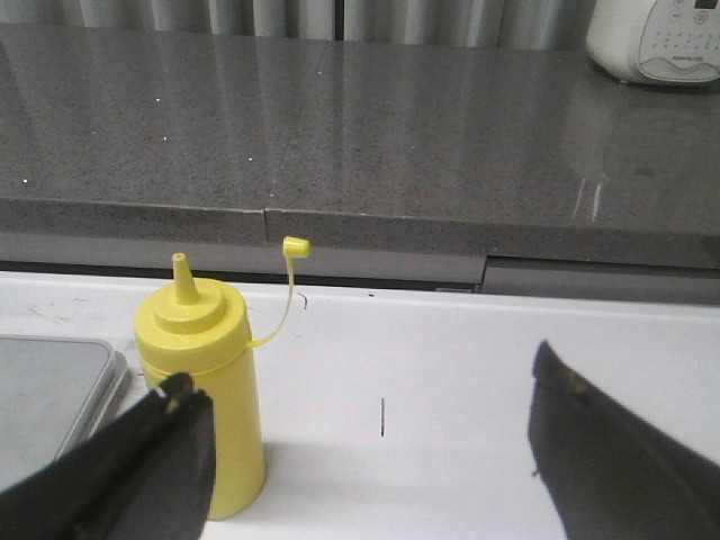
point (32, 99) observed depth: 0.737 m.
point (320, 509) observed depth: 0.385 m.
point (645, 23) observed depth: 0.797 m.
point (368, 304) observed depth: 0.565 m.
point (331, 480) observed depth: 0.403 m.
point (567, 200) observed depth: 0.566 m.
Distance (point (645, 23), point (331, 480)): 0.765 m.
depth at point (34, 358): 0.444 m.
